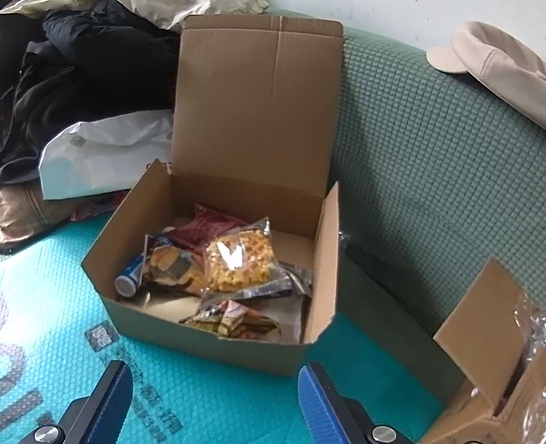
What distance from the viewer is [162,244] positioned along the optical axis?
0.401 m

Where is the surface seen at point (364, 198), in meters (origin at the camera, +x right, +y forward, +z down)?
(0.140, 0.498, -0.038)

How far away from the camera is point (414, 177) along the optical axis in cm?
40.7

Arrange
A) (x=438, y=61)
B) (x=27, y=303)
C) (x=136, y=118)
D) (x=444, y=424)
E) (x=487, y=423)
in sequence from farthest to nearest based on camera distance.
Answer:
(x=136, y=118) > (x=27, y=303) > (x=438, y=61) > (x=444, y=424) > (x=487, y=423)

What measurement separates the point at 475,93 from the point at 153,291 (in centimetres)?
44.6

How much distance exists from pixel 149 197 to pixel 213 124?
0.449 feet

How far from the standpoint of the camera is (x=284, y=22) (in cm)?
41.0

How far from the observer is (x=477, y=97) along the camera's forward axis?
0.989ft

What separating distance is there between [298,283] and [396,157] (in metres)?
0.210

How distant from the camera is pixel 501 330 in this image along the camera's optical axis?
0.862 feet

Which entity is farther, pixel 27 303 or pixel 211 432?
pixel 27 303

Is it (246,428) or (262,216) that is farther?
(262,216)

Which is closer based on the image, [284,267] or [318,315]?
[318,315]

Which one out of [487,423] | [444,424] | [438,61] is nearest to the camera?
[487,423]

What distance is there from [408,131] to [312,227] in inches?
8.20

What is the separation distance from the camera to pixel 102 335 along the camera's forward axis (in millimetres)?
367

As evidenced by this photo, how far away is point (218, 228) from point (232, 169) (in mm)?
89

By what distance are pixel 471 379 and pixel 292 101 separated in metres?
0.384

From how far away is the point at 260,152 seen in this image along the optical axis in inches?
18.32

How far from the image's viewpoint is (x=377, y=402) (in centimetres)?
35.1

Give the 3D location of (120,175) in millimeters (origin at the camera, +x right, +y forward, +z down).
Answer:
(-229, 473, -78)

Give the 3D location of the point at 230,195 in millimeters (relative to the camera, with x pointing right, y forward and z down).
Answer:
(-63, 502, -40)

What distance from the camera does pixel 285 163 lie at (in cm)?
46.6
